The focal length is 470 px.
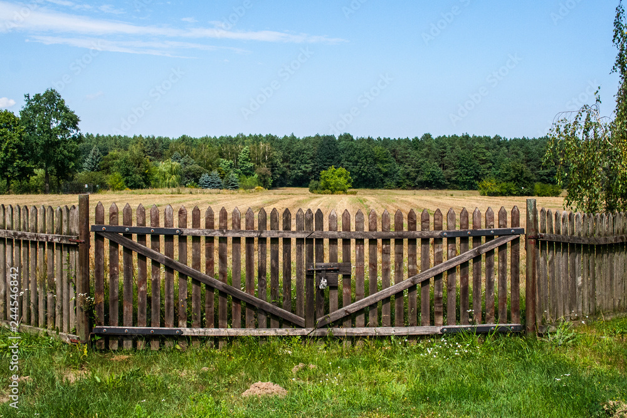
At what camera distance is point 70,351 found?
5.58 meters

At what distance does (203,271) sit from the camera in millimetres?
10734

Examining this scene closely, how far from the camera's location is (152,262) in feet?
19.2

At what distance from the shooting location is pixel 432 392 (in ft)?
14.1

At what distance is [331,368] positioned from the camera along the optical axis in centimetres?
494

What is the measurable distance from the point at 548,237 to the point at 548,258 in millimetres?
369

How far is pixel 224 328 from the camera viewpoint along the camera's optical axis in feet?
18.7

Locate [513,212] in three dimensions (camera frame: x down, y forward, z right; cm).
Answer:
(5, 592, 250)

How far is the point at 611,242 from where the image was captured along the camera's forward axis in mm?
7230

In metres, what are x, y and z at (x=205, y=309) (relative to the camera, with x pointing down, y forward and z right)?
(1.25, 5.84, -1.33)

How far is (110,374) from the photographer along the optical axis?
188 inches

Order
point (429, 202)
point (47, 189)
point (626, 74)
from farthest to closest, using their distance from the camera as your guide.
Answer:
point (47, 189), point (429, 202), point (626, 74)

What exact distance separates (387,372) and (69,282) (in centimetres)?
401

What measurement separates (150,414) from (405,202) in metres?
39.3

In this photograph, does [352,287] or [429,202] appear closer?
[352,287]

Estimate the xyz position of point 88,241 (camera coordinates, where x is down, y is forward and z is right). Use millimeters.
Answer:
(397, 5762, -2734)

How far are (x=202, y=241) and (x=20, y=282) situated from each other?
6.53 m

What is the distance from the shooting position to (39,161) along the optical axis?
229 ft

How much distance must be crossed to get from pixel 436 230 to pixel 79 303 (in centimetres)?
443

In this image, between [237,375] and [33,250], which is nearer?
[237,375]

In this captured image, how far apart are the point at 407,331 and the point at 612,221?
403cm

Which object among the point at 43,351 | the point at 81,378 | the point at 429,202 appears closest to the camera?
the point at 81,378

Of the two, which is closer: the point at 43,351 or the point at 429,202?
the point at 43,351
